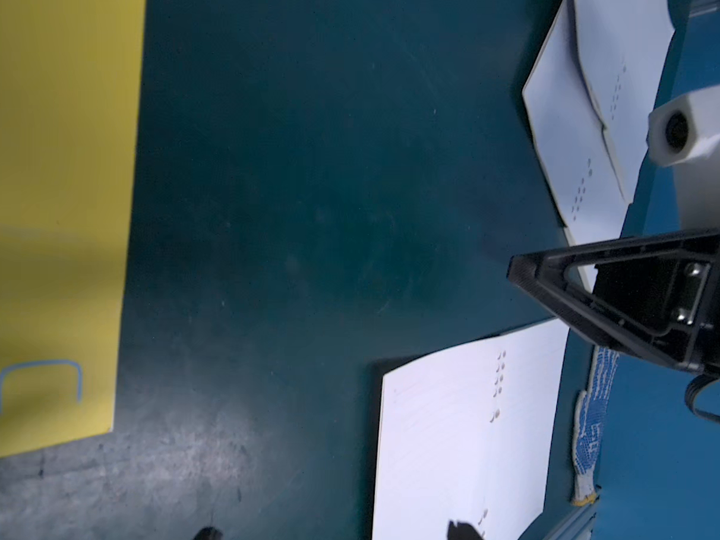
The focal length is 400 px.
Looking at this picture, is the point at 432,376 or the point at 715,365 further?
the point at 432,376

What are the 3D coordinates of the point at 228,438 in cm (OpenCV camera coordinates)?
(-5.2, 6.2, 15.0)

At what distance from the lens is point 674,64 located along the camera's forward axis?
58.5 cm

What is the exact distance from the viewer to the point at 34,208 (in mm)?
99

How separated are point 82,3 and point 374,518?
24.6 cm

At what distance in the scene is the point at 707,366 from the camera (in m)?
0.194

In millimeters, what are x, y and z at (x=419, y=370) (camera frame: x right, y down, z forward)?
(34, 57, 234)

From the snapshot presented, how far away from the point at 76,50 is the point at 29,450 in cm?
10.3

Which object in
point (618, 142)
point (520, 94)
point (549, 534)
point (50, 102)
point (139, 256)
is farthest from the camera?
point (549, 534)

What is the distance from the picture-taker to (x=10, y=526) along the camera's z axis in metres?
0.105

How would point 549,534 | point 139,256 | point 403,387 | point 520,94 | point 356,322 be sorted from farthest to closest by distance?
1. point 549,534
2. point 520,94
3. point 403,387
4. point 356,322
5. point 139,256

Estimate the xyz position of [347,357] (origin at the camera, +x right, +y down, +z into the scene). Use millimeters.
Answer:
(-6, 41, 190)

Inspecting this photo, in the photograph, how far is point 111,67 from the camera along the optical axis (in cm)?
10.9

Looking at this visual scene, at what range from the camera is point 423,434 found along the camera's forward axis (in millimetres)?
248

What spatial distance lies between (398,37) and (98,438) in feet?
0.629

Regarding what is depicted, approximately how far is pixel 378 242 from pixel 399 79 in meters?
0.071

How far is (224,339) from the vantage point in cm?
14.4

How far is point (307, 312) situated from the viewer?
6.64 inches

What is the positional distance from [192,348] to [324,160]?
8.6 centimetres

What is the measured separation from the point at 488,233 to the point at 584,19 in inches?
6.89

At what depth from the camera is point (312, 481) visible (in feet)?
0.607

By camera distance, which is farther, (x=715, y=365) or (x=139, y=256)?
(x=715, y=365)

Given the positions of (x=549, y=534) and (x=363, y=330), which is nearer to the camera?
(x=363, y=330)
